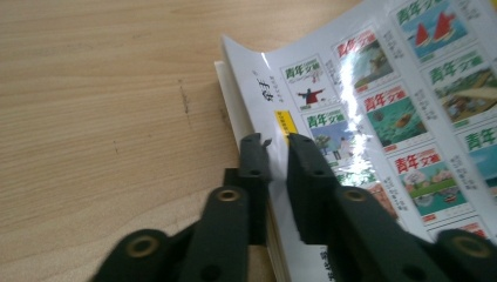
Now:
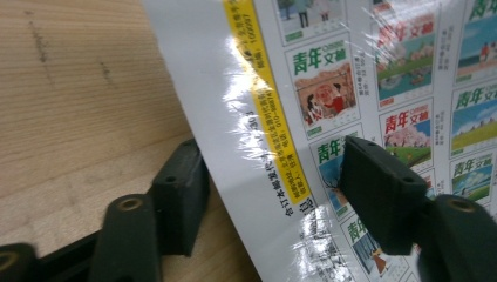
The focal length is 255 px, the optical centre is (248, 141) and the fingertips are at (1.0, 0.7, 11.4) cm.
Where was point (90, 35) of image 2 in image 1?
[215, 90]
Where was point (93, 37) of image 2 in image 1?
[216, 91]
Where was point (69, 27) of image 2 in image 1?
[202, 86]
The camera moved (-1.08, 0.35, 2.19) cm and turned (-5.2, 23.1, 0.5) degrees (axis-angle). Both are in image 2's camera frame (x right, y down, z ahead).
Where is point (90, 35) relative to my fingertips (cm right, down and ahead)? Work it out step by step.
Match in image 1: (215, 90)
Lens distortion: small
Corrected for the turn = (215, 90) rotated by (5.2, -23.1, -0.5) degrees = (95, 56)
Shift in y = 56 - 35 = 21 px
Pixels from centre = 56 - 141 = -85 px
Depth = (focal length * move down - pixels from centre * move ahead) / shift = (255 * 0.35 - (-85) * 2.19) / 21 = (89.25 - (-186.15)) / 21 = 275.4 / 21 = 13.1 cm
Right of the camera = (x - centre x) * depth / focal length = (90 - 248) * 13.1 / 255 = -8.1 cm
Down from the camera = (y - centre y) * depth / focal length = (35 - 141) * 13.1 / 255 = -5.4 cm
From the fingertips = (right, down, depth) - fingertips = (-8.1, -5.4, 13.1) - (1.0, 0.7, 11.4) = (-9.1, -6.1, 1.7) cm
If I closed now, would that point be between the fingertips? no
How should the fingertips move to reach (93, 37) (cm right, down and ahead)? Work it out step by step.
Match in image 1: (216, 91)
Lens distortion: small, but the parallax is too slight for a reliable depth
Depth by eye ~ 12.3 cm
Right of the camera = (x - centre x) * depth / focal length = (93 - 248) * 12.3 / 255 = -7.5 cm
Down from the camera = (y - centre y) * depth / focal length = (37 - 141) * 12.3 / 255 = -5.0 cm
From the fingertips = (right, down, depth) - fingertips = (-7.5, -5.0, 12.3) - (1.0, 0.7, 11.4) = (-8.5, -5.7, 0.9) cm
If I closed now, would that point be between the fingertips? no
